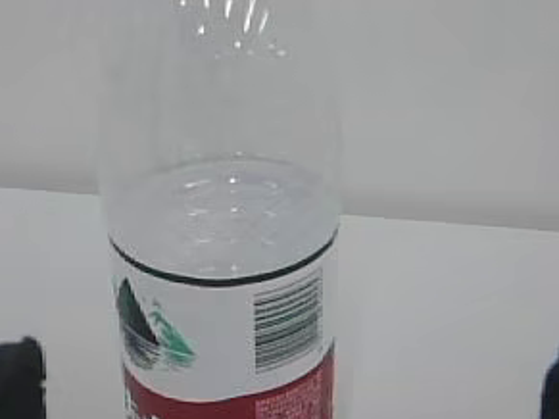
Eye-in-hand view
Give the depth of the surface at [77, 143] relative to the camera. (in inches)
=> about 20.8 in
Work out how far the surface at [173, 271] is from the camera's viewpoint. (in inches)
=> about 9.1 in
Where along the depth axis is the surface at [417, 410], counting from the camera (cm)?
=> about 37.2 cm
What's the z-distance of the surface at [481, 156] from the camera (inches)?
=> about 19.4 in
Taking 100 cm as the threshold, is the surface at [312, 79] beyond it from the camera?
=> no
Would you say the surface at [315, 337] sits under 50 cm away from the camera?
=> yes
